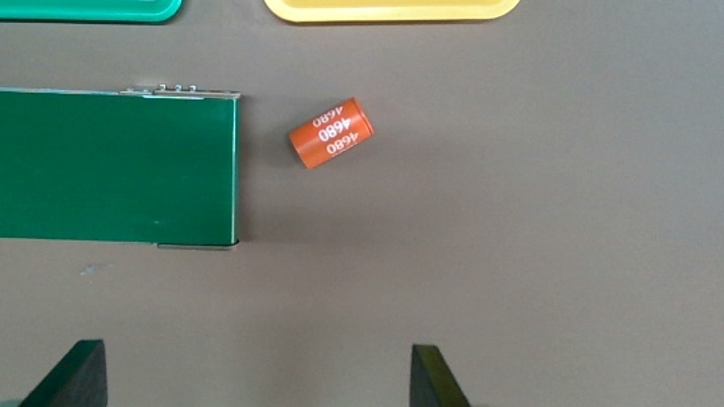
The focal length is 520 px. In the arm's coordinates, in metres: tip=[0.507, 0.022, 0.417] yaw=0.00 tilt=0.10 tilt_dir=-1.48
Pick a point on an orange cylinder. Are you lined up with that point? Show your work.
Orange cylinder: at (343, 125)
Spot straight below the gripper: (280, 139)
Offset right in the picture ~ 0.065 m
Offset up in the picture ~ 0.020 m
Picture right, in the arm's axes = (cos(yaw), sin(yaw)) = (cos(0.00), sin(0.00)) = (1.000, 0.000)
Picture up, in the arm's axes = (-sin(yaw), cos(yaw)) = (0.000, 1.000)
Move = offset right * picture right + offset up * picture up = 0.065 * (1.000, 0.000) + 0.020 * (0.000, 1.000) = (0.065, 0.020) m
Target = tip + move = (0.507, 0.022) + (0.065, 0.020) = (0.572, 0.042) m
Length of the move = sqrt(0.065**2 + 0.020**2) = 0.068 m
Lined up (within 0.02 m)? 0.068 >= 0.02, so no
